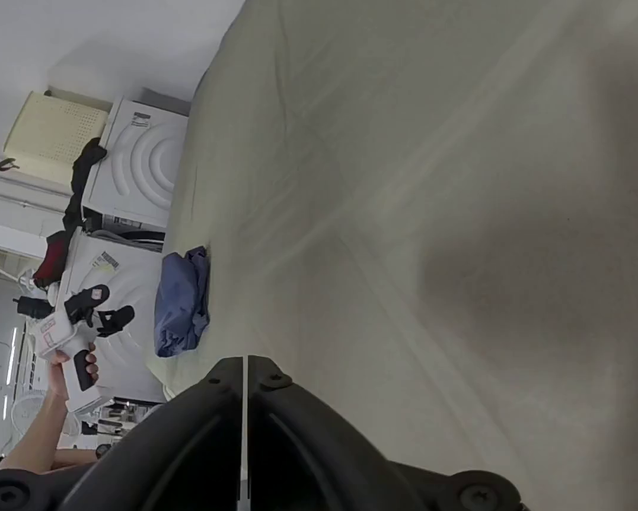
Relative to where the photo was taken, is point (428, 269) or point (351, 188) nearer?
point (428, 269)

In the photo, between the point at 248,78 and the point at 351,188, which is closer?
the point at 351,188

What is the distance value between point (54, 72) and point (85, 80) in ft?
0.568

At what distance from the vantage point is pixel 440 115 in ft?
0.612

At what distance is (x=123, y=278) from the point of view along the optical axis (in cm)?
105.1

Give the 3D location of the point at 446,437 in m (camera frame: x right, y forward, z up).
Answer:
(0.067, 0.148, -0.089)

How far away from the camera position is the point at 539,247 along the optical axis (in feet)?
0.431

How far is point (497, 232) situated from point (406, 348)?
78 millimetres

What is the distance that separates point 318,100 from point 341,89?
41 mm

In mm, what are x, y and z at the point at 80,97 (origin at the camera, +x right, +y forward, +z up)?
(-1203, 1298, 815)

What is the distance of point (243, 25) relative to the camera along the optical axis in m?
0.746

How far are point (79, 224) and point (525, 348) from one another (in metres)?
1.383

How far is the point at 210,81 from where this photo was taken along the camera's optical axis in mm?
992

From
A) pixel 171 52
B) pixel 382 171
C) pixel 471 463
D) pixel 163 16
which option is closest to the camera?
pixel 471 463

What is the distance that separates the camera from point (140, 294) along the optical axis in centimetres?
107.4

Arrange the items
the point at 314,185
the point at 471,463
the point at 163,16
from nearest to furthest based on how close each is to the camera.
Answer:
1. the point at 471,463
2. the point at 314,185
3. the point at 163,16

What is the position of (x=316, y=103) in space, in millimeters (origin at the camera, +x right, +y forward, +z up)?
(2, 318, 152)

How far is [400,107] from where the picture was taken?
0.216 meters

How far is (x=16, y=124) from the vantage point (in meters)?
1.029

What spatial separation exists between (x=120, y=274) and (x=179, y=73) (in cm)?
91.5

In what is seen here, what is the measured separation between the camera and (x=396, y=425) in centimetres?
17.7

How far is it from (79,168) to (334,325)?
1.339 m

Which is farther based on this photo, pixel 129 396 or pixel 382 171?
pixel 129 396
